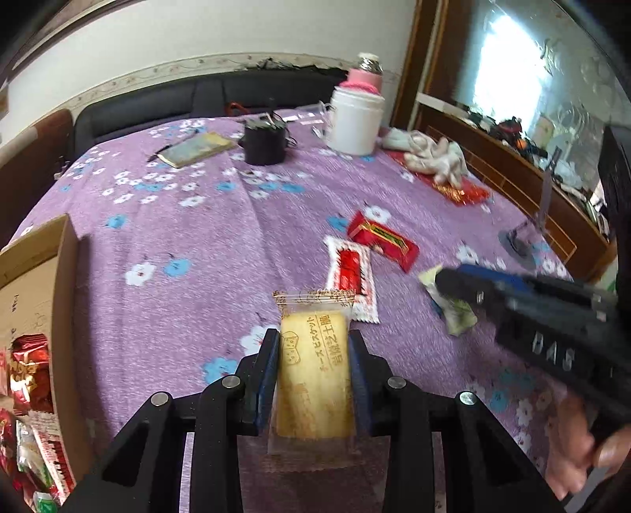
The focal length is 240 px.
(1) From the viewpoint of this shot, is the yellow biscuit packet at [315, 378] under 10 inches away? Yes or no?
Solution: Yes.
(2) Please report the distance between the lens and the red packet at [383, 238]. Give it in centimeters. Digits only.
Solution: 19.6
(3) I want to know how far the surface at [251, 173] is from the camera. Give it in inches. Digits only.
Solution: 10.9
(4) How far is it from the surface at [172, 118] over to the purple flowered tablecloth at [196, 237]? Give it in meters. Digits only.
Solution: 1.265
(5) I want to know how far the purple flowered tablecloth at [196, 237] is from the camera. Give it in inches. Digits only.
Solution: 7.4
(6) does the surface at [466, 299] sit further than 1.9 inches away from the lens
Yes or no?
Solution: Yes.
